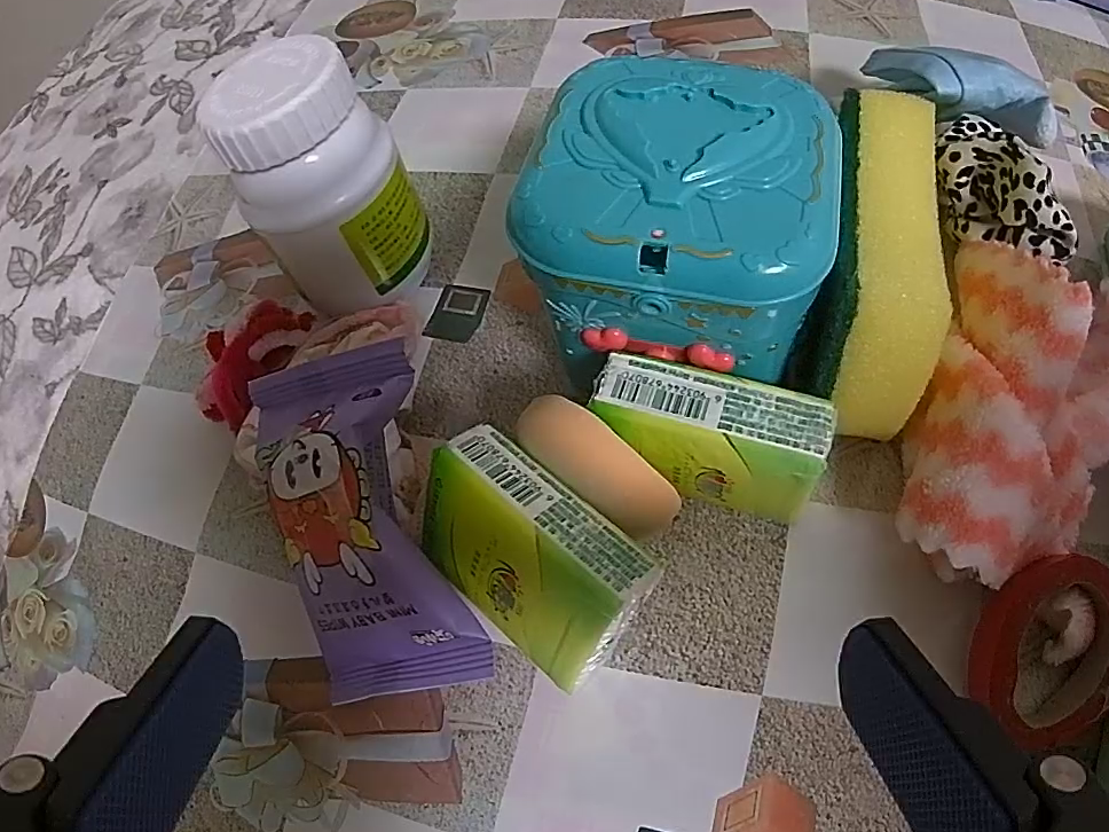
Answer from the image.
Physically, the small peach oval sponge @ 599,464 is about 48mm in length.
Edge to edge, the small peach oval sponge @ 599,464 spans 18mm.
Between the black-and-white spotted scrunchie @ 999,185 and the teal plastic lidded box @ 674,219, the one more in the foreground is the teal plastic lidded box.
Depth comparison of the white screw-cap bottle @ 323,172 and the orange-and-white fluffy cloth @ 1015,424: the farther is the white screw-cap bottle.
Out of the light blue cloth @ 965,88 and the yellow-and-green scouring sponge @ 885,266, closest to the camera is the yellow-and-green scouring sponge.
